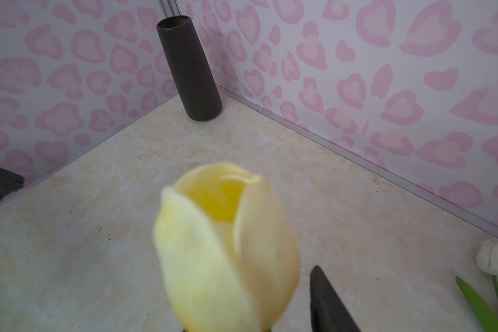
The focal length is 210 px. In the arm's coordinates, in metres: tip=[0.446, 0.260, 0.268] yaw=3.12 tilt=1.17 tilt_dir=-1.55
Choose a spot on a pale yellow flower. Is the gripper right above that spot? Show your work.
Pale yellow flower: at (493, 254)
Spot straight below the gripper: (284, 325)
Offset right in the image ≈ 0.297 m
Offset up in the image ≈ 0.068 m
Image right, in the arm's axes = (cos(yaw), sin(yaw)) = (cos(3.12), sin(3.12)) = (-1.000, 0.022)
Image up, in the arm's axes = (-sin(yaw), cos(yaw)) = (-0.022, -1.000)
Move = offset right × image right + offset up × image up = 0.297 × (-1.000, 0.022) + 0.068 × (-0.022, -1.000) = (-0.298, -0.061) m
Target = tip + move = (0.446, 0.260) + (-0.298, -0.061) = (0.148, 0.199) m
Distance to move = √((-0.298)² + (-0.061)²) = 0.304 m
Lined up (within 0.02 m)? 0.304 ≥ 0.02, so no
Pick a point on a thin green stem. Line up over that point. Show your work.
Thin green stem: at (495, 279)
Spot straight below the gripper: (284, 325)
Offset right in the image ≈ 0.296 m
Offset up in the image ≈ 0.043 m
Image right, in the arm's axes = (cos(yaw), sin(yaw)) = (cos(3.12), sin(3.12)) = (-1.000, 0.022)
Image up, in the arm's axes = (-sin(yaw), cos(yaw)) = (-0.022, -1.000)
Move = offset right × image right + offset up × image up = 0.296 × (-1.000, 0.022) + 0.043 × (-0.022, -1.000) = (-0.297, -0.036) m
Target = tip + move = (0.446, 0.260) + (-0.297, -0.036) = (0.149, 0.224) m
Distance to move = √((-0.297)² + (-0.036)²) = 0.299 m
Lined up already (within 0.02 m)? 0.299 ≥ 0.02, so no
